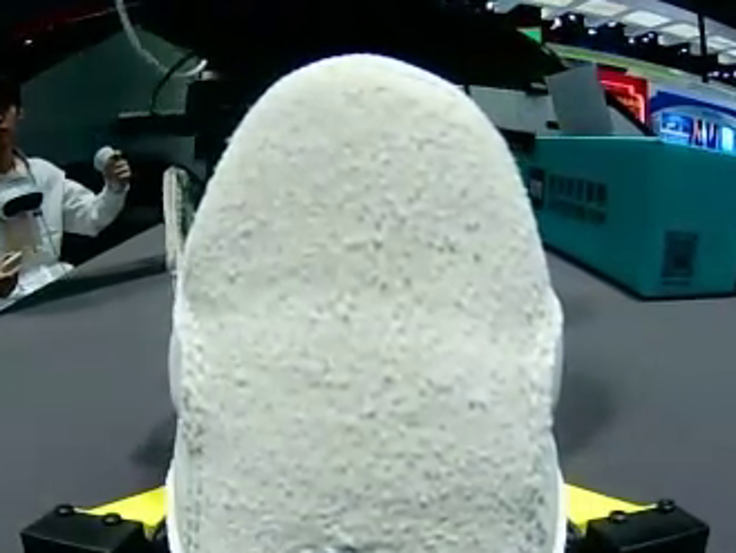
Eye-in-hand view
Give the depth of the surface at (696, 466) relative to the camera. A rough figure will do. Approx. 16 cm.
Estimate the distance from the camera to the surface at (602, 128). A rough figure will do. Approx. 73 cm.
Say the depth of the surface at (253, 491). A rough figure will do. Approx. 6 cm.
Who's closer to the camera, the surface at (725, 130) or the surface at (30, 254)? The surface at (30, 254).
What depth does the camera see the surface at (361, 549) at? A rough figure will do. Approx. 6 cm.
